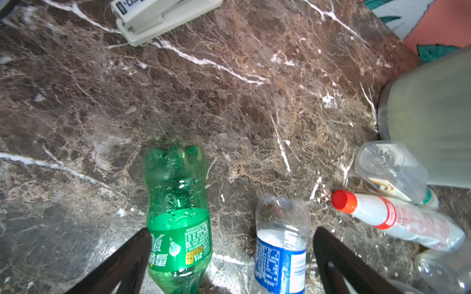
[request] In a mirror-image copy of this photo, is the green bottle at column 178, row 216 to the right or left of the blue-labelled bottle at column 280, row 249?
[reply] right
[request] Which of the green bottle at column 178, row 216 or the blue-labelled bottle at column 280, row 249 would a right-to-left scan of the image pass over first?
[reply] the blue-labelled bottle
